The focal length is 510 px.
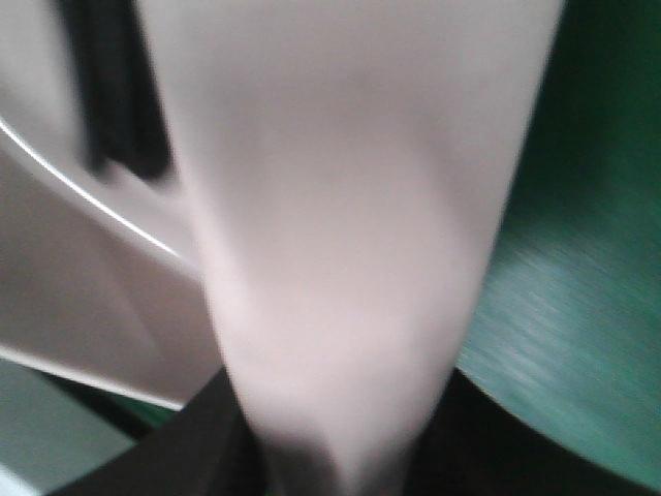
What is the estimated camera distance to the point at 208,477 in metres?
0.060

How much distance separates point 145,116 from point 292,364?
0.227ft

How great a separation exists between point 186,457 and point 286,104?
0.047 metres

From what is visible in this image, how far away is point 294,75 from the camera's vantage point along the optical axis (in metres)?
0.065

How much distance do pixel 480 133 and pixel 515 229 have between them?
60 mm

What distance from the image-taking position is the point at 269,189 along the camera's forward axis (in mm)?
70

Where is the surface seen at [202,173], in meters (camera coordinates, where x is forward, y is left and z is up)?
(0.070, 0.017, 0.008)

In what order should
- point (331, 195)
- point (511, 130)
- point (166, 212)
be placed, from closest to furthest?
point (331, 195) → point (511, 130) → point (166, 212)

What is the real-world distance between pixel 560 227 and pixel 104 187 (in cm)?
12.4

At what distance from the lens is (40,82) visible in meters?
0.134

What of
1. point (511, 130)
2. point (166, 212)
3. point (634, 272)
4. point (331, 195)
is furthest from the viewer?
point (166, 212)

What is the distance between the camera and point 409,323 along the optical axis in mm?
76

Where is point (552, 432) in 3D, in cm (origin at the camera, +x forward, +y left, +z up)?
(15.7, -6.7, -6.1)

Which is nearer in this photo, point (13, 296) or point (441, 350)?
point (441, 350)

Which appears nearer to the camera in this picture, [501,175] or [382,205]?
[382,205]

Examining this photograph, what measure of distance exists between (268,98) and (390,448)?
0.161ft

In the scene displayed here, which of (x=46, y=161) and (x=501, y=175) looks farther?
(x=46, y=161)

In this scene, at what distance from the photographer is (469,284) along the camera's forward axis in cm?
8.2

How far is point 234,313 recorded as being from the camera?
7.8 cm

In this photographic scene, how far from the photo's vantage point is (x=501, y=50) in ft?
0.251

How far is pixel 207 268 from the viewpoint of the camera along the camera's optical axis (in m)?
0.080

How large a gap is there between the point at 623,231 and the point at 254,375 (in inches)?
3.72

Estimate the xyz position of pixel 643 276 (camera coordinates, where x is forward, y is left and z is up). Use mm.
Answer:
(126, -76, -11)
